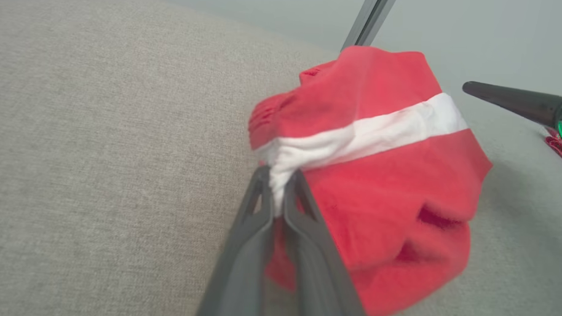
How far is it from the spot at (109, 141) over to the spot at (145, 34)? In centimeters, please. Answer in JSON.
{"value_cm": 14.3}
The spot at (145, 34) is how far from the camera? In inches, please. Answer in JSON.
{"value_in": 10.6}
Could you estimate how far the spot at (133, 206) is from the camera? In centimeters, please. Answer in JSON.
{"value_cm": 15.4}
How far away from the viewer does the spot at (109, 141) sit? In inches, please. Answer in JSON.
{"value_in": 6.8}
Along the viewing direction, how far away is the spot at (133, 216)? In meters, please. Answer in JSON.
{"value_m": 0.150}
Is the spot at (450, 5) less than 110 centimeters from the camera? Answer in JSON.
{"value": true}
